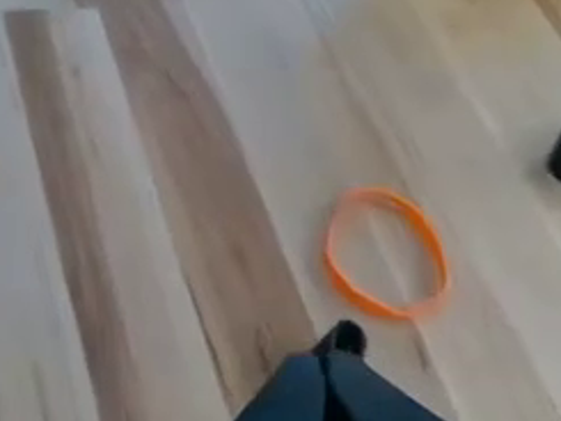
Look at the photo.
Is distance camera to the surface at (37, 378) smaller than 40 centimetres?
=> Yes.
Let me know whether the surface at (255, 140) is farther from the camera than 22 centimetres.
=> Yes.
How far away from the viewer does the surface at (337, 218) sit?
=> Approximately 32.1 centimetres.
